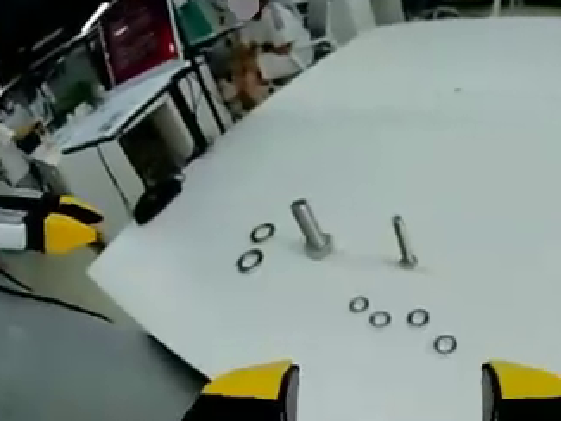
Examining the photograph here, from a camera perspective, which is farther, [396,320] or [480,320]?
[396,320]

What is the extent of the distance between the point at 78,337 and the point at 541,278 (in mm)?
609

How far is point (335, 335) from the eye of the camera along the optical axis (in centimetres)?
31.0

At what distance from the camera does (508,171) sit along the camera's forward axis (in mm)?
366

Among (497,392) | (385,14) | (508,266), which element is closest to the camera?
(497,392)

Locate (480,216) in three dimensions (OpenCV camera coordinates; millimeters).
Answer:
(204, 7, 336)

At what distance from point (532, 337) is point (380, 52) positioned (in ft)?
2.821

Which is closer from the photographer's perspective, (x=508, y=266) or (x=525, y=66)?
(x=508, y=266)

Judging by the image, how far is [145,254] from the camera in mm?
560

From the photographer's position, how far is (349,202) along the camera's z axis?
444 mm

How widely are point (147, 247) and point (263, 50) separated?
2016mm

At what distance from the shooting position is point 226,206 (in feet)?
1.842

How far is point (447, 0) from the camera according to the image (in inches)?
140.62

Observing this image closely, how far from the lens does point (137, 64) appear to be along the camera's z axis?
840 millimetres

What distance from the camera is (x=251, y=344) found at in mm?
343

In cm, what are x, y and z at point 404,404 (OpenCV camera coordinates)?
(8.4, 14.6, 23.3)

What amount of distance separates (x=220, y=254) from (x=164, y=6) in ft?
1.889

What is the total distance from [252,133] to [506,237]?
556mm

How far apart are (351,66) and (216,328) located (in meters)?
0.744

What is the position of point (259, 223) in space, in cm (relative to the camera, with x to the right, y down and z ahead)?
(-2.8, 1.7, 49.1)

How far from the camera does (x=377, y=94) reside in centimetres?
67.1

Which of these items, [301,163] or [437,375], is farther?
[301,163]

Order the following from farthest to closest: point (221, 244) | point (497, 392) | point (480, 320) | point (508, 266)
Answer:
1. point (221, 244)
2. point (508, 266)
3. point (480, 320)
4. point (497, 392)
